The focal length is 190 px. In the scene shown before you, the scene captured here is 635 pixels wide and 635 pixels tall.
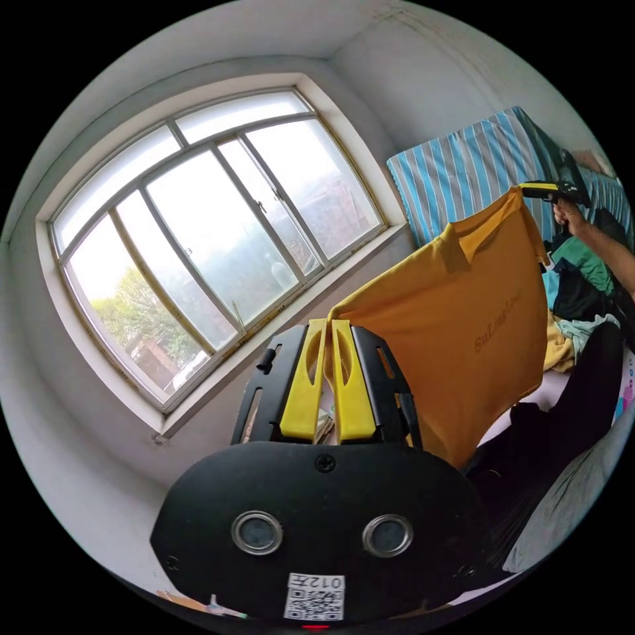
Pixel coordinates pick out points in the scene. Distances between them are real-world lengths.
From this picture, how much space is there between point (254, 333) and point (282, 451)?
1352mm

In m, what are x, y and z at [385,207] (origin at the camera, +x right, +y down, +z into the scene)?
(0.686, -1.219, 1.701)

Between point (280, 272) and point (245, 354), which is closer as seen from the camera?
point (245, 354)

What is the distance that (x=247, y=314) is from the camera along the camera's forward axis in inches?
54.66

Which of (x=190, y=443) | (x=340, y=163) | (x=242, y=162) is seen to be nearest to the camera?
(x=190, y=443)

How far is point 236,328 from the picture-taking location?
1278 mm

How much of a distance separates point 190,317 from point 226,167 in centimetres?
117.6

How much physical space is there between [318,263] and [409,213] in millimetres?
1066

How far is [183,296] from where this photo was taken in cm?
110.4

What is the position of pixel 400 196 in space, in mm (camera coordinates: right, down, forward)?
(798, -1258, 1517)

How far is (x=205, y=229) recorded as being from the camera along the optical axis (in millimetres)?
1108

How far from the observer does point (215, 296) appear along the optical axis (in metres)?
1.193

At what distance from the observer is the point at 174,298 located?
1073 millimetres

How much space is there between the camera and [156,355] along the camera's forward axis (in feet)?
3.378

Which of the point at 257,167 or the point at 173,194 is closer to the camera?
the point at 173,194

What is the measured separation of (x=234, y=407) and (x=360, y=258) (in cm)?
144.9

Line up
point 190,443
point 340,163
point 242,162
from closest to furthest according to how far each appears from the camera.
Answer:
point 190,443
point 242,162
point 340,163

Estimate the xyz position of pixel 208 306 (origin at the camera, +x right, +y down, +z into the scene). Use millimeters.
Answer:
(-815, -111, 1203)

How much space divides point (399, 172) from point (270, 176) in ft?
3.694

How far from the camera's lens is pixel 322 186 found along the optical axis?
1486 mm

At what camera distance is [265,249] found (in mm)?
1364

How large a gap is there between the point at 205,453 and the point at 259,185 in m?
2.031
